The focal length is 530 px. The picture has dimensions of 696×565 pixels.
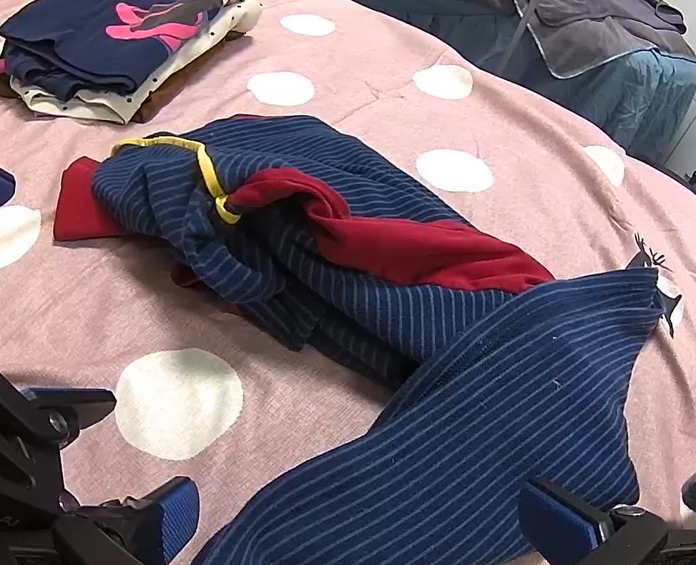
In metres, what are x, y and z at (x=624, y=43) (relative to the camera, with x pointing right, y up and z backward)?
(0.529, 0.483, -0.871)

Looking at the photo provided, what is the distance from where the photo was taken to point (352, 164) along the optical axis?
14.83 inches

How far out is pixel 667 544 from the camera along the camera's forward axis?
75 millimetres

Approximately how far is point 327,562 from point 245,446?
0.085 meters

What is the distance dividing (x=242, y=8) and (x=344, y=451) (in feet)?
1.640

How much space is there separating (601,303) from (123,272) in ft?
0.987

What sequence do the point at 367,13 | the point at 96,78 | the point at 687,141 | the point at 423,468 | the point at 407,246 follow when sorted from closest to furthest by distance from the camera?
the point at 423,468 → the point at 407,246 → the point at 96,78 → the point at 367,13 → the point at 687,141

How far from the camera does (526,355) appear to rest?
9.91 inches

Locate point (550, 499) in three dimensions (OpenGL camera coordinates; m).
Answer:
(0.048, -0.050, -0.112)

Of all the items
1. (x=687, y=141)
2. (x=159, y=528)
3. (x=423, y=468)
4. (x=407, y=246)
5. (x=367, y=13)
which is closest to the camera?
(x=159, y=528)

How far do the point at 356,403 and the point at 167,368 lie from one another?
10.5cm

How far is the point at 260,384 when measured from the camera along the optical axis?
0.277m

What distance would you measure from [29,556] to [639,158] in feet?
4.533

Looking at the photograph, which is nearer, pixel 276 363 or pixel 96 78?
pixel 276 363

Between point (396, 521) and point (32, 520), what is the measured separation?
5.60 inches

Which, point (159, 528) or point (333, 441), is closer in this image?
point (159, 528)

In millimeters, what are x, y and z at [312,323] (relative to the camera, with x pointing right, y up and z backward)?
(-19, -22, -286)

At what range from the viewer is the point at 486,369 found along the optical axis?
245 millimetres

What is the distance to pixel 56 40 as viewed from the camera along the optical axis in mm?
405

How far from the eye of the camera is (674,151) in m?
1.342

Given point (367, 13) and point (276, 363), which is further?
point (367, 13)

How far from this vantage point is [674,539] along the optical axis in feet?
0.249

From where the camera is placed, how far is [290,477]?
0.194 meters
